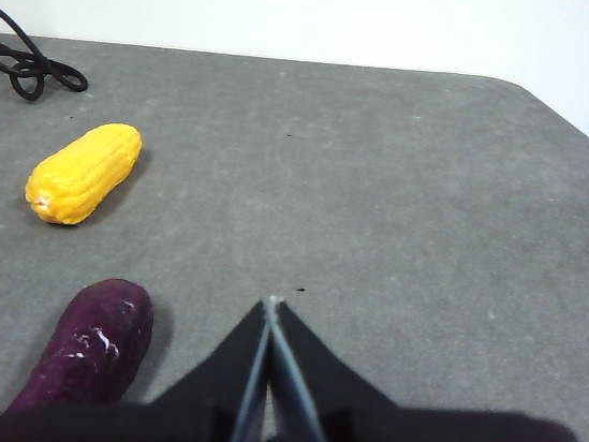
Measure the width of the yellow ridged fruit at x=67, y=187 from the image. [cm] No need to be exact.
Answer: Something like 4 centimetres.
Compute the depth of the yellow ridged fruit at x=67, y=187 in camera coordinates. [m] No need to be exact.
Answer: Approximately 0.32 metres.
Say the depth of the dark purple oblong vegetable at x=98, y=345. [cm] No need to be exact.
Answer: About 21 centimetres from the camera.
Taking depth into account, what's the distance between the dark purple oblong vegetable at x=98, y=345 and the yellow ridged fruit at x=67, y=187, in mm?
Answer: ~150 millimetres
